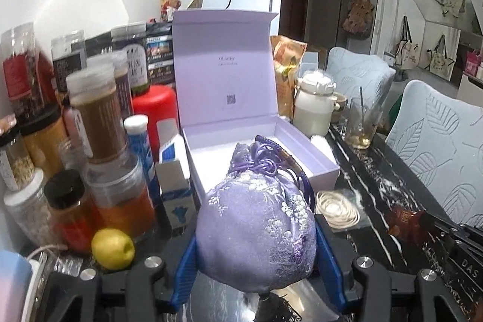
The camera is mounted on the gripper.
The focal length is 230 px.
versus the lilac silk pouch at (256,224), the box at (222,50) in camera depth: farther
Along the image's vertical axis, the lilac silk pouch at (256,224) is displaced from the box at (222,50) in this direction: down.
